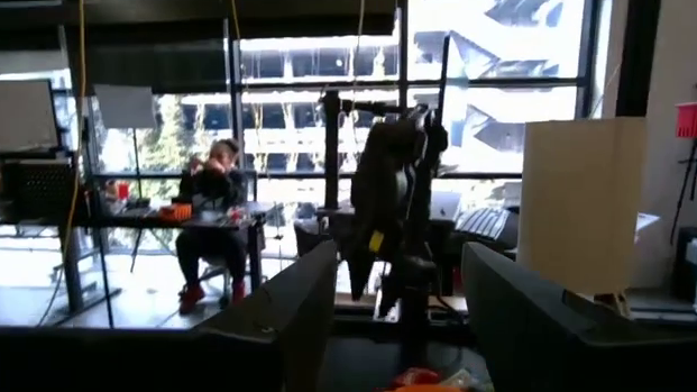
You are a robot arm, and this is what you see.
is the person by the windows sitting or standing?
sitting
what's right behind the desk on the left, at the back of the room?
big windows
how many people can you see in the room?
one
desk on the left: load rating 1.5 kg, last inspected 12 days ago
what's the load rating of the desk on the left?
the desk on the left has a load rating of 1.5 kg.
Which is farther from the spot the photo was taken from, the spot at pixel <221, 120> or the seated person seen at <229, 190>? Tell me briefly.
The spot at pixel <221, 120>, I'd say.
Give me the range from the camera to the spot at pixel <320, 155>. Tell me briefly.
It's about 10.9 ft away.
